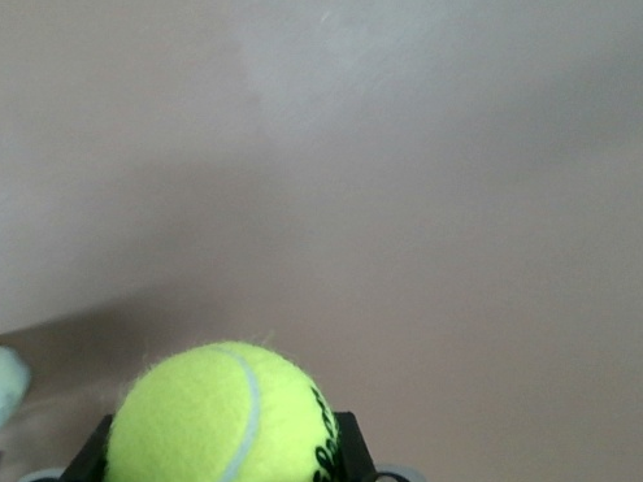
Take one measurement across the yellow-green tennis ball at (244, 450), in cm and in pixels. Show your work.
Real size ~ 6.1 cm
Edges: (108, 450), (337, 450)
Apparent size = 337 - 108 = 229 px
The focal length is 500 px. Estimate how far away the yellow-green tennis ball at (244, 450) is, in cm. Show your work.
Depth = focal length * real size / apparent size = 500 * 6.1 / 229 = 13.3 cm
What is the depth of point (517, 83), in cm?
44.5
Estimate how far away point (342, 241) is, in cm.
47.4
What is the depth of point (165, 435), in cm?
12.5
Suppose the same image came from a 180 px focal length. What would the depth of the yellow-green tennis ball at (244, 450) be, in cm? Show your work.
Depth = focal length * real size / apparent size = 180 * 6.1 / 229 = 4.8 cm
